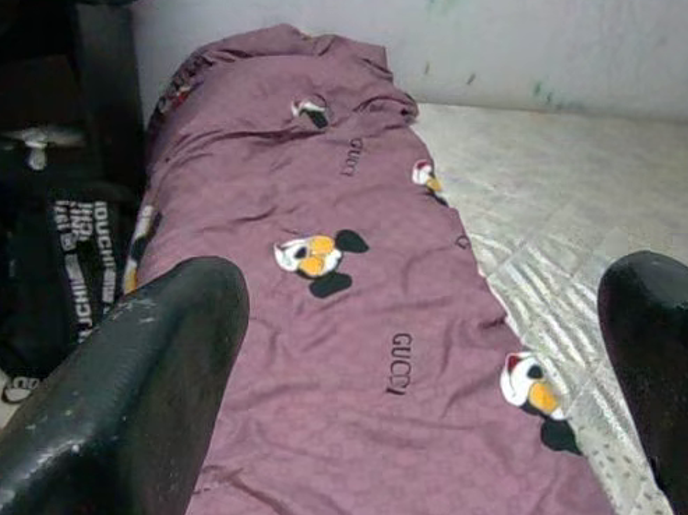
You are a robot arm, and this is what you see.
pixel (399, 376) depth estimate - 60.7 centimeters
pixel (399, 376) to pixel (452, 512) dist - 15.9 centimeters
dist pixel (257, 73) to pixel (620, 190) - 75.5 centimeters
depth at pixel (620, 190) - 108.4 centimeters
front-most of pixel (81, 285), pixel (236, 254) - pixel (236, 254)
